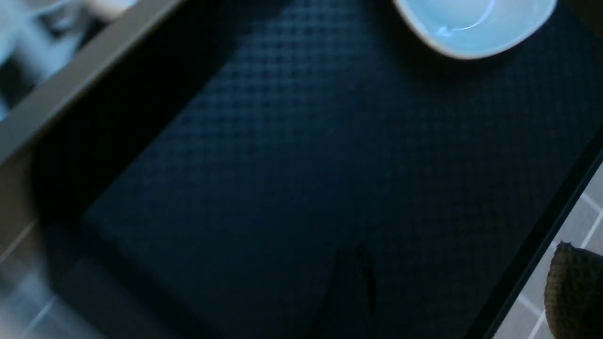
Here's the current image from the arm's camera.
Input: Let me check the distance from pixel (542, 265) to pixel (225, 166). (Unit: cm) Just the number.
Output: 24.6
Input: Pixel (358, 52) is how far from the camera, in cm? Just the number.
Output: 31.6
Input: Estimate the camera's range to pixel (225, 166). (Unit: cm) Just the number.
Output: 28.4
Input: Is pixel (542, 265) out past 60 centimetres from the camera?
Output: no
